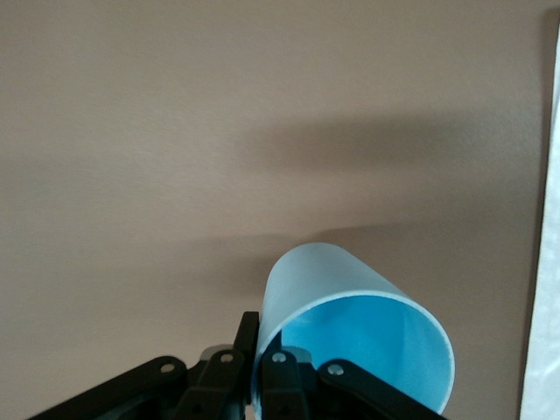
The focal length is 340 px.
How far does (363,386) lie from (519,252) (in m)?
0.179

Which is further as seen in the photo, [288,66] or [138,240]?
[138,240]

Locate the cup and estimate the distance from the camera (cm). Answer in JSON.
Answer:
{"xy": [350, 340], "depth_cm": 19.6}

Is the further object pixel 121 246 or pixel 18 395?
pixel 18 395

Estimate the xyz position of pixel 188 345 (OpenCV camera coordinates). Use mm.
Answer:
(-69, 96, 246)

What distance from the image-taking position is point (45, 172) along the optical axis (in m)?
0.229

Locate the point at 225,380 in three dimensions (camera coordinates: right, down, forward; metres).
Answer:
(-0.018, 0.051, 0.103)

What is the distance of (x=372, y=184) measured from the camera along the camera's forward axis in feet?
0.717

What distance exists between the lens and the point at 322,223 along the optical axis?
225mm

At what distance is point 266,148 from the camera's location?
0.716ft

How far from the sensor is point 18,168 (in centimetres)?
22.9

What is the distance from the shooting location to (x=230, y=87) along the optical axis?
213 mm

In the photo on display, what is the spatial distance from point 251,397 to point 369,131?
0.163 m

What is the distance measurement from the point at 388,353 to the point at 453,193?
4.35 inches

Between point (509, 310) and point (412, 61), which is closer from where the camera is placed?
point (412, 61)

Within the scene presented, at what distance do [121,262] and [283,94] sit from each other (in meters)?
0.160

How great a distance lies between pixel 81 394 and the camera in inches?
3.83

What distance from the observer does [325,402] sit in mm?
108
